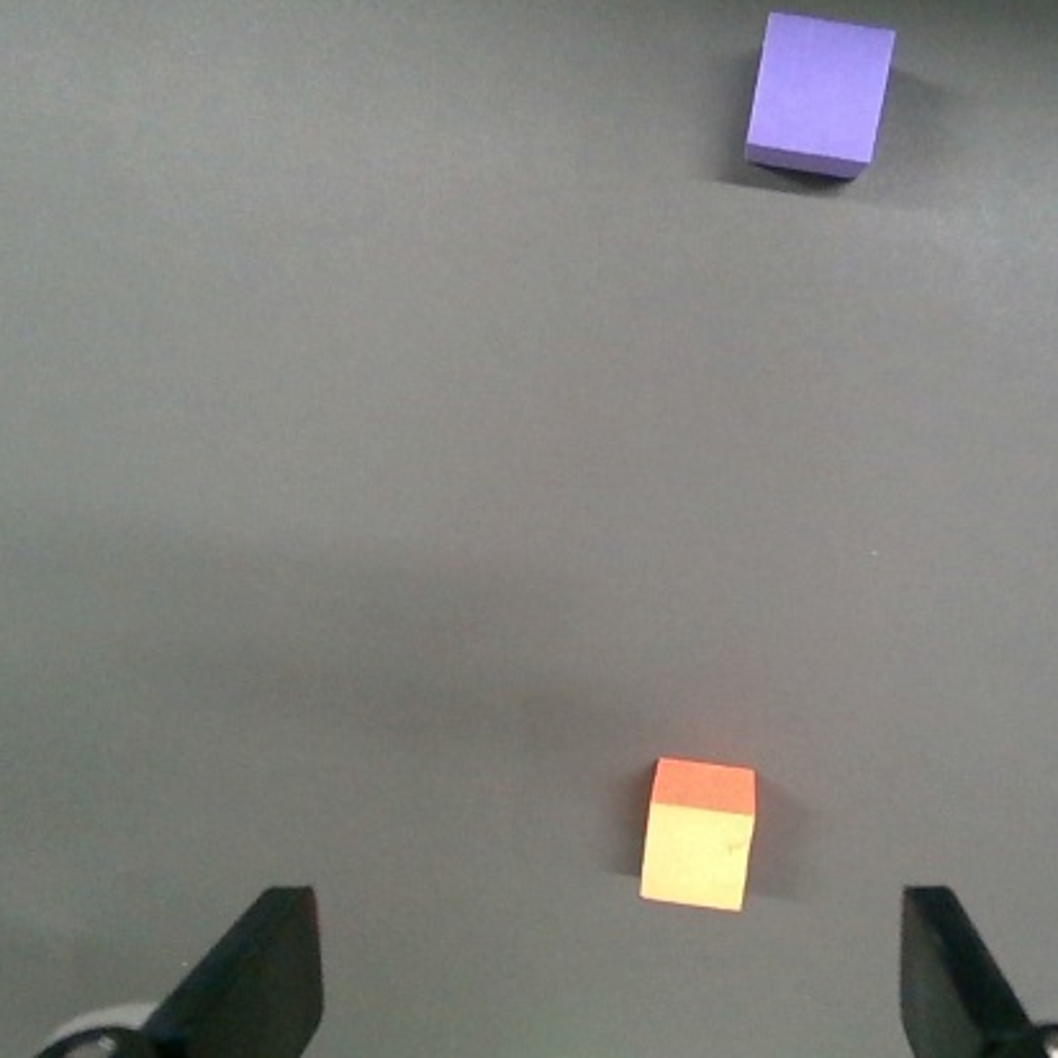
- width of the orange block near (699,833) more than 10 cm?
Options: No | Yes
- No
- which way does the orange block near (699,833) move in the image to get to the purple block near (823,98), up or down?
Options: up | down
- up
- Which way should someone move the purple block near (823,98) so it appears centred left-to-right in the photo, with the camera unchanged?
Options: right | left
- left
